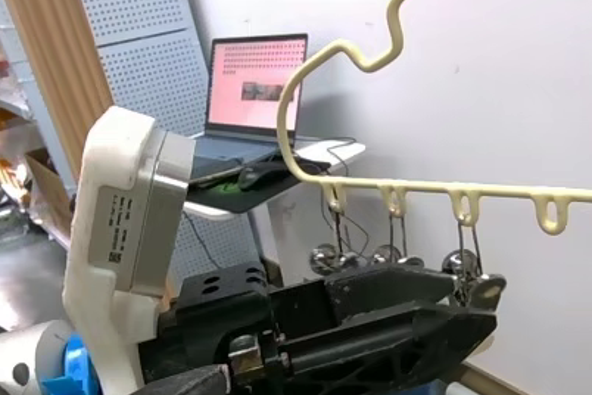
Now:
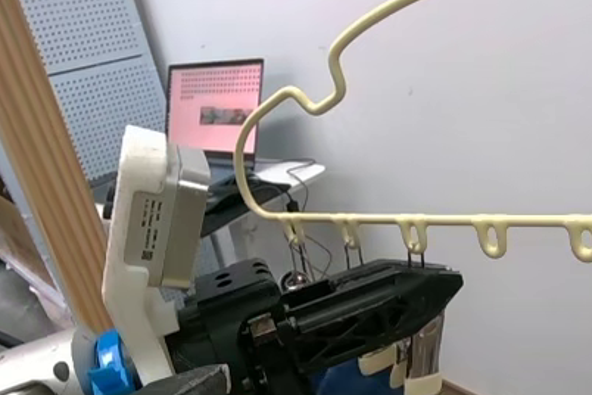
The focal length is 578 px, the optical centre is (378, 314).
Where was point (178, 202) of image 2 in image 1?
moved
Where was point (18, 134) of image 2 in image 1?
[65, 100]
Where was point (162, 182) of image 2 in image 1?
moved
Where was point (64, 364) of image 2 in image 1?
moved
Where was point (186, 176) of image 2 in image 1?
moved
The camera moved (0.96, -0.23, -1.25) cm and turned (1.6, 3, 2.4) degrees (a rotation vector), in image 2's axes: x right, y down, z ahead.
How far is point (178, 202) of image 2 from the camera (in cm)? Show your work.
Same point in image 1: it moved, so can't triangulate
Depth ≈ 17.0 cm
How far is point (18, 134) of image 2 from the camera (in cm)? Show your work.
Same point in image 1: (65, 100)
Lens distortion: small
Without the rotation = (65, 100) rotated by (-1.6, -3, -2.4) degrees = (19, 126)
Parallax in y = 126 - 134 = -8 px, too small to triangulate
Depth ≈ 42.1 cm
